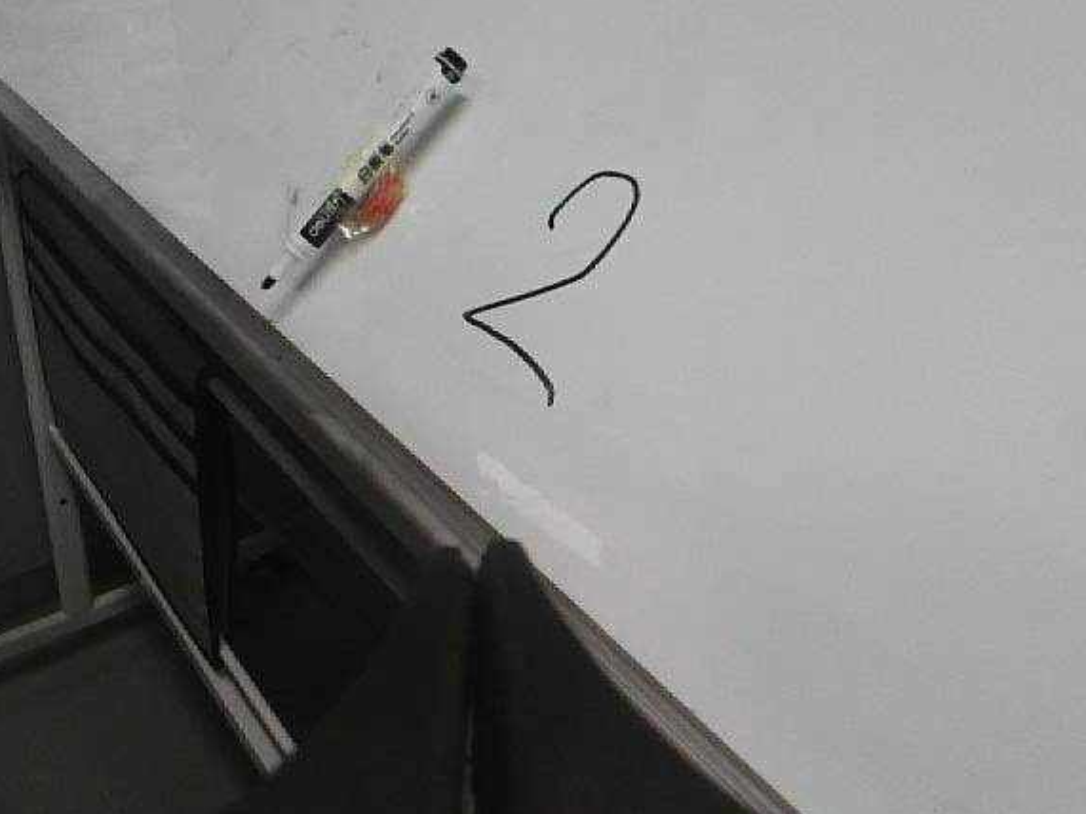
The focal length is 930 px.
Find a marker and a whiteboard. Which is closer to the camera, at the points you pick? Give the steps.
Marker: at (421, 105), depth: about 41.5 cm
Whiteboard: at (801, 466), depth: about 28.6 cm
Compare the depths: 28.6 < 41.5
Closer: whiteboard
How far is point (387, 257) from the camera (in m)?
0.419
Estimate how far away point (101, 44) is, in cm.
64.5
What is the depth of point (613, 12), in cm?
40.1
